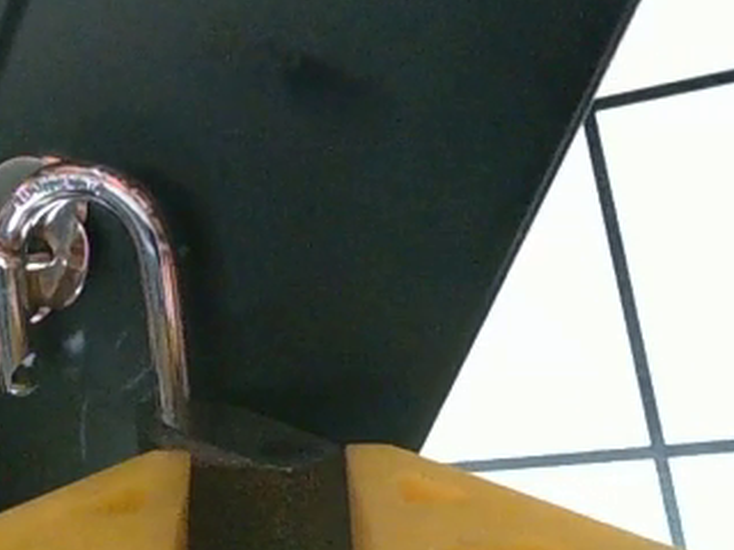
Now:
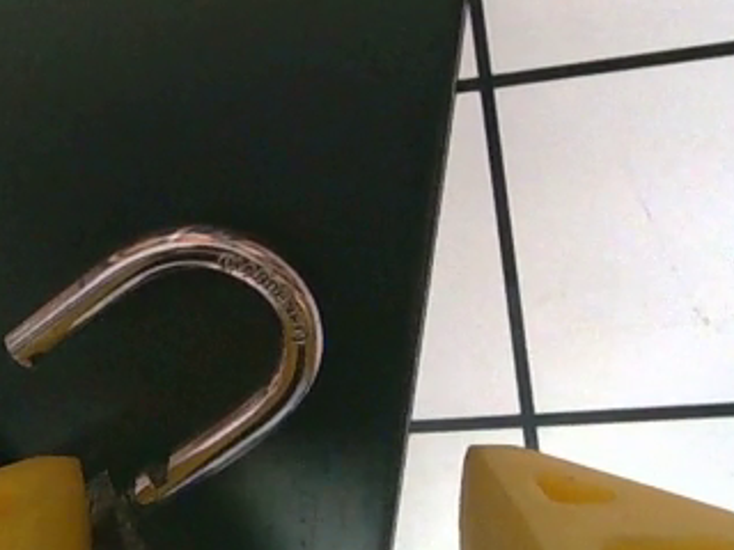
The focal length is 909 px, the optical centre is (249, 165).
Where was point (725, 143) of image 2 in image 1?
out of view
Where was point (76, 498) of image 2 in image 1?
on the gripper
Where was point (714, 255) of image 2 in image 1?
out of view
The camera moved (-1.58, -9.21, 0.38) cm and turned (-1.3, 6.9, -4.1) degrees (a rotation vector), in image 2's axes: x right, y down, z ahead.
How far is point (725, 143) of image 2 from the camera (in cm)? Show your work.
In image 1: out of view, so can't triangulate
Estimated depth ~ 24.9 cm
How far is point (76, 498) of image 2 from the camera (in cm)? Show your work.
In image 1: it moves with the camera, so can't triangulate
Estimated depth ~ 8.9 cm
